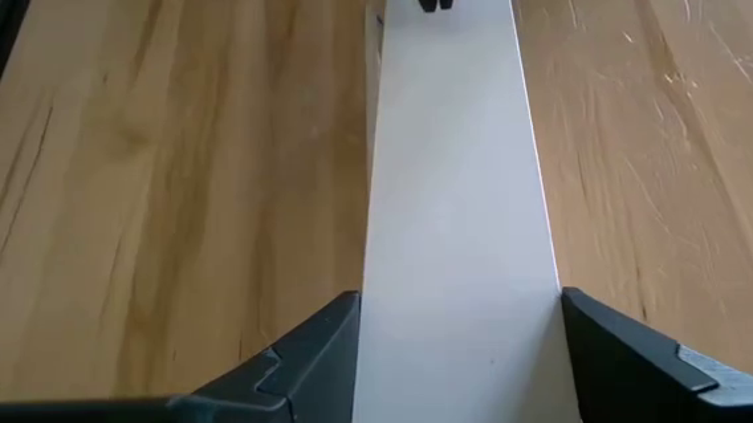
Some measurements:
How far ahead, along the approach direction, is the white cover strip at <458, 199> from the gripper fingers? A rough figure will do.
I'd say 0.02 m.
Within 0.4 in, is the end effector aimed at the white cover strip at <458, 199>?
no
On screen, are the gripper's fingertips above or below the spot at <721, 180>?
The gripper's fingertips appear below the spot at <721, 180> in the photo.
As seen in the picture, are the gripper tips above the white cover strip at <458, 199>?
No.
